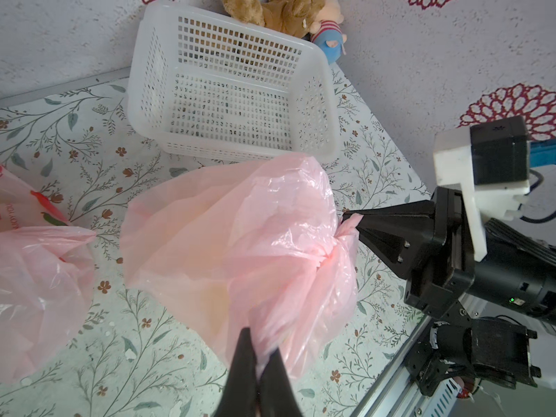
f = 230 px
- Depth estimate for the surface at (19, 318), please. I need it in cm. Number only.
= 21.5
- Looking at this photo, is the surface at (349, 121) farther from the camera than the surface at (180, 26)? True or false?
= True
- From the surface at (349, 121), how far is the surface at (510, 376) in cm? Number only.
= 52.0
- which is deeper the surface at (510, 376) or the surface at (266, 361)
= surface at (510, 376)
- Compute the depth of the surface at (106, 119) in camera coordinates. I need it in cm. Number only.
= 39.7
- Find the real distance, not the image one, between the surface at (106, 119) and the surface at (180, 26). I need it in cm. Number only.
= 20.7
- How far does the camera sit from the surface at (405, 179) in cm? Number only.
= 60.3
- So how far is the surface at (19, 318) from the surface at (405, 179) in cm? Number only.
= 71.4
